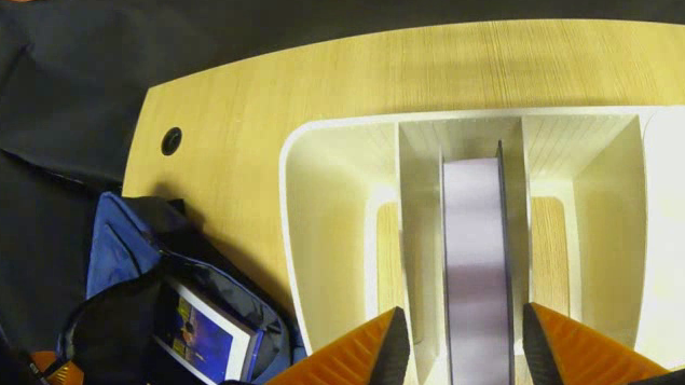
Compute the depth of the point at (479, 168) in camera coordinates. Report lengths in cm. 14.5 centimetres.
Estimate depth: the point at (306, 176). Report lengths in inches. 10.8 inches.
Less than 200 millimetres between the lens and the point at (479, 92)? No.
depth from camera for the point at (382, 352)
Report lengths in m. 0.118 metres.
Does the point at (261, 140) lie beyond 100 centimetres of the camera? No.
